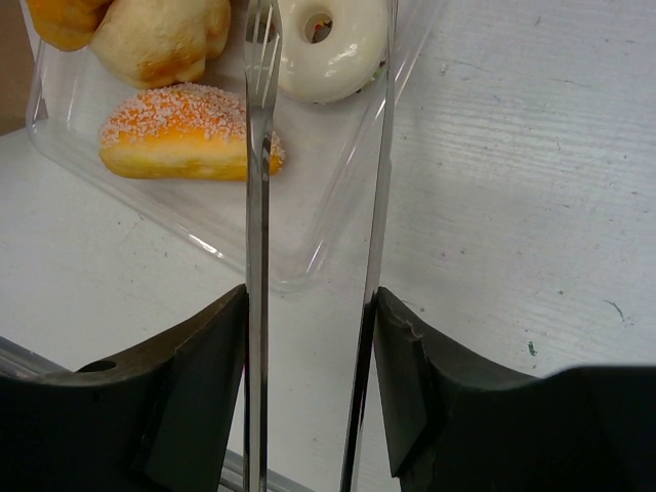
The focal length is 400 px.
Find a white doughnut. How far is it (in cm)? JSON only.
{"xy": [331, 69], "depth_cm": 19.5}
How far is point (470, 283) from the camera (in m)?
0.223
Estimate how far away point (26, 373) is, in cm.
37.8
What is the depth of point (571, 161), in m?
0.196
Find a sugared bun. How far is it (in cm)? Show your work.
Position in the image: (182, 130)
Edge pixels: (172, 177), (175, 86)
Size in the image = √((175 − 172)² + (177 − 86)²) = 91 px
Real size ≈ 4.7 cm
Distance = focal length × real size / size in the image = 400 × 4.7 / 91 = 20.7 cm
